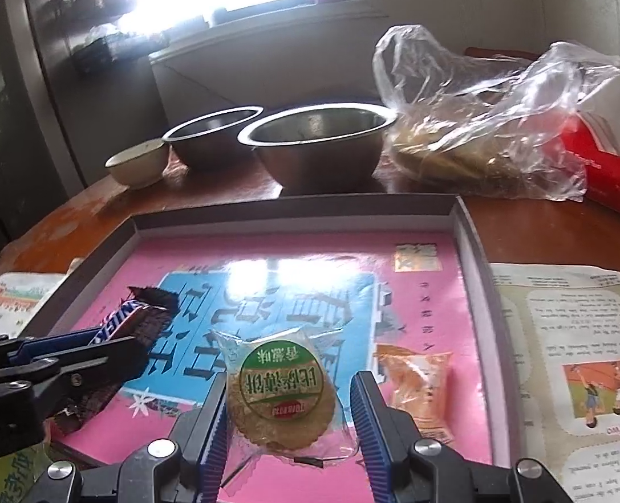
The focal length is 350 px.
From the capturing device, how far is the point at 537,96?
0.674 feet

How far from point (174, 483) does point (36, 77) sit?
3.477ft

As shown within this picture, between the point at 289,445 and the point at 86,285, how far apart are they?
0.815 ft

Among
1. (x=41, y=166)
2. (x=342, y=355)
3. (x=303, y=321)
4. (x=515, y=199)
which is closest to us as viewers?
(x=342, y=355)

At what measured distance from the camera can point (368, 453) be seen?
8.3cm

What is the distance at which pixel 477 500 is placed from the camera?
0.06 m

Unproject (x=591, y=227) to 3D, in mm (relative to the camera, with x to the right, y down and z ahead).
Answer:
(270, -32, 256)

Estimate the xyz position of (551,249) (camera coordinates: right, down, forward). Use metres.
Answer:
(0.199, -0.008, 0.239)

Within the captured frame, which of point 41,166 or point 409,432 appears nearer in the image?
point 409,432

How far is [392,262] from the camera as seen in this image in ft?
0.78

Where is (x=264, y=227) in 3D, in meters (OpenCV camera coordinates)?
(-0.038, -0.021, 0.291)

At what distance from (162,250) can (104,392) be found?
0.19m

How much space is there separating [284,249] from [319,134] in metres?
0.21

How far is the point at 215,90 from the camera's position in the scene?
4.055ft

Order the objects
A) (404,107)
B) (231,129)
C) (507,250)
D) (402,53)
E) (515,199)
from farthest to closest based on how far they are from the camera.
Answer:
1. (231,129)
2. (404,107)
3. (515,199)
4. (402,53)
5. (507,250)

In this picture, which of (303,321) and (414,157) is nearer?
(303,321)

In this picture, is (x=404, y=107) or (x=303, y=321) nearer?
(x=303, y=321)

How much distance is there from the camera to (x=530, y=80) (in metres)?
0.20

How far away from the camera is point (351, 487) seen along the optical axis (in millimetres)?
118

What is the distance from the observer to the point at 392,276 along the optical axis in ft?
0.74

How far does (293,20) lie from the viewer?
1065mm

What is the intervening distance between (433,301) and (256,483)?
142mm
